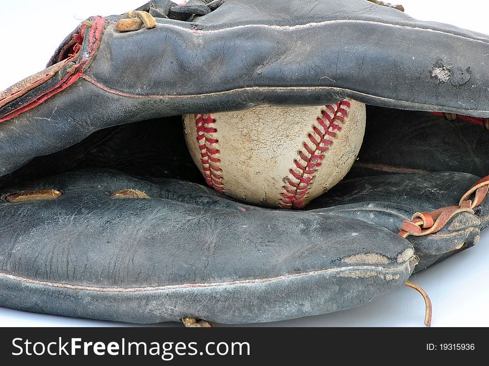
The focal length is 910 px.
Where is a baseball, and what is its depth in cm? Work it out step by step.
Position in the image: (277, 150)
Edges: (193, 157), (360, 144)
Size in the image = sqrt((360 - 193)**2 + (157 - 144)**2) = 168 px
True size ~ 6.8 cm
Distance from the camera = focal length * true size / size in the image = 910 * 6.8 / 168 = 36.8 cm
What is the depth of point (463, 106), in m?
0.33
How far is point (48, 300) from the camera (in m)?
0.34
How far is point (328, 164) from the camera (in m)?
0.37
